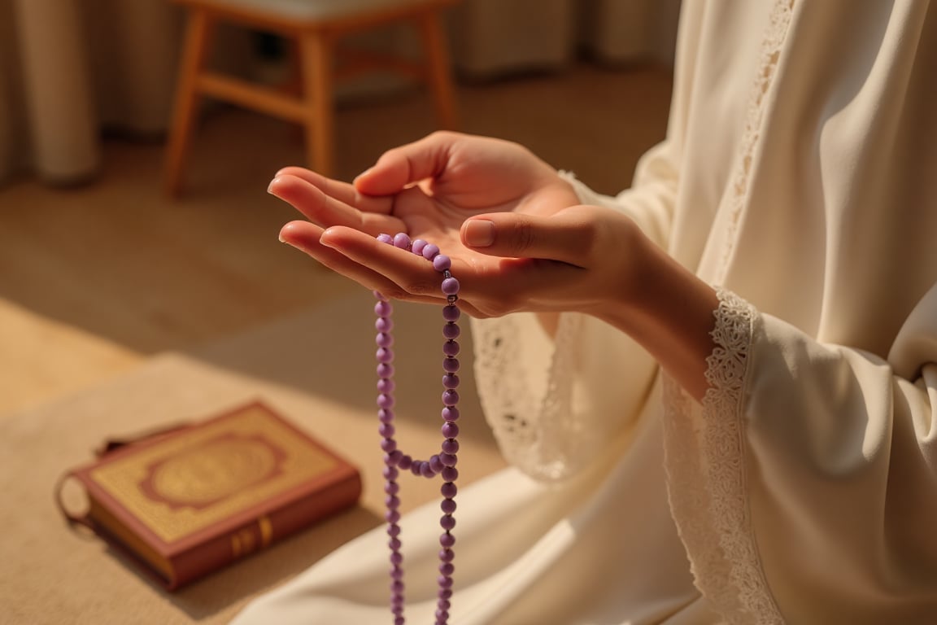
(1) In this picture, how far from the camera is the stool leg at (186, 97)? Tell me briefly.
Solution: Approximately 1.650 m.
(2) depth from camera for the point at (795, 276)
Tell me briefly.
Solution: Roughly 0.914 m.
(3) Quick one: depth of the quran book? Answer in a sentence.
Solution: I'd say 1.107 m.
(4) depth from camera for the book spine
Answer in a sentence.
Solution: The depth is 1.103 m.
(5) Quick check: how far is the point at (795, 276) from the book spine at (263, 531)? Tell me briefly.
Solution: roughly 0.406 m
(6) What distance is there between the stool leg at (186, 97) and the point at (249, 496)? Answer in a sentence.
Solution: It's about 0.653 m.
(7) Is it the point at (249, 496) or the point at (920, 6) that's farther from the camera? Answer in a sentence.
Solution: That would be the point at (249, 496).
